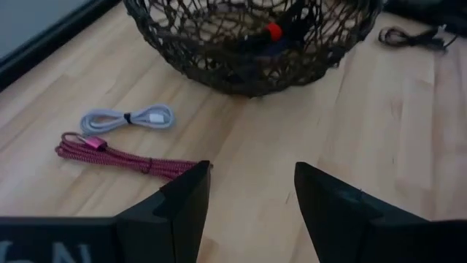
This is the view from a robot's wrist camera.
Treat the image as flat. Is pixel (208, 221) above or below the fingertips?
Pixel (208, 221) appears below the fingertips in the image.
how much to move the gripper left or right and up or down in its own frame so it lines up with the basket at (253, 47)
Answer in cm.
Move the gripper 1.4cm right and 5.7cm up.
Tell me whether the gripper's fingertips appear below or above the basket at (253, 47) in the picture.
The gripper's fingertips appear below the basket at (253, 47) in the picture.
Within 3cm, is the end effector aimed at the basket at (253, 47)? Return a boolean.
False
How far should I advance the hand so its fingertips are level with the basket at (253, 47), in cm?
Around 25.0cm to go.
